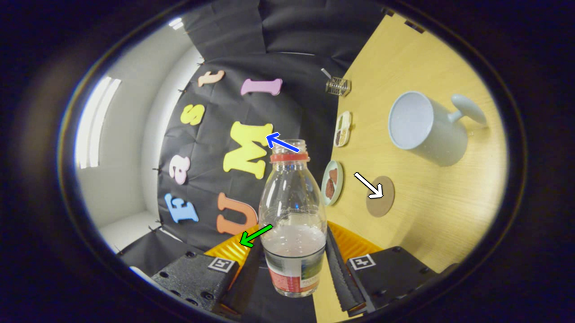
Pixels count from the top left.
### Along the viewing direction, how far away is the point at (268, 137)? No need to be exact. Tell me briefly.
It's about 82cm away.

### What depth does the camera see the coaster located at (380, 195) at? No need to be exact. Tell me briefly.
Depth: 27cm.

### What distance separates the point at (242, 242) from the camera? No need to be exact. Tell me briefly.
Around 10cm.

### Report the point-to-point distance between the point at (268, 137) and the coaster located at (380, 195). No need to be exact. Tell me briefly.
Roughly 69cm in a straight line.

